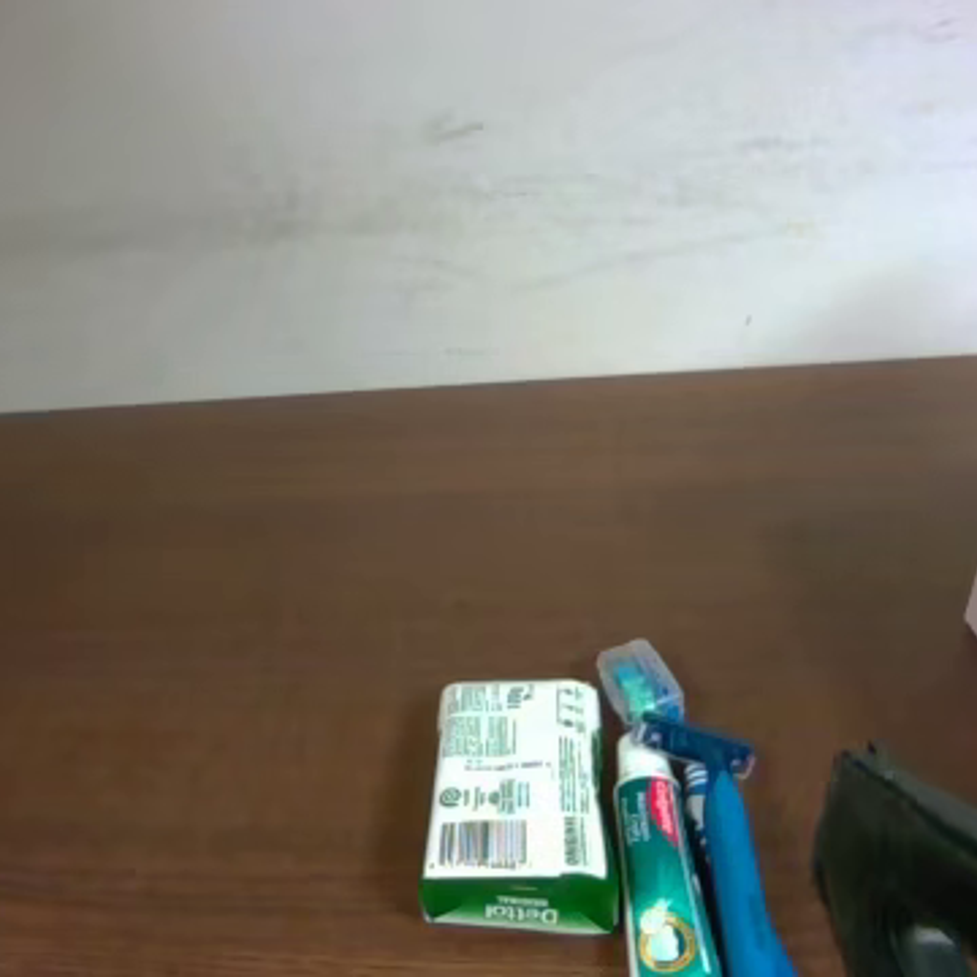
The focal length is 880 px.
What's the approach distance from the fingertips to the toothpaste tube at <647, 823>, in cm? 12.5
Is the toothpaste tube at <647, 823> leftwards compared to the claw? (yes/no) No
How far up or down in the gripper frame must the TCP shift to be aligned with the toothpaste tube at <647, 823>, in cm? 13.7 down
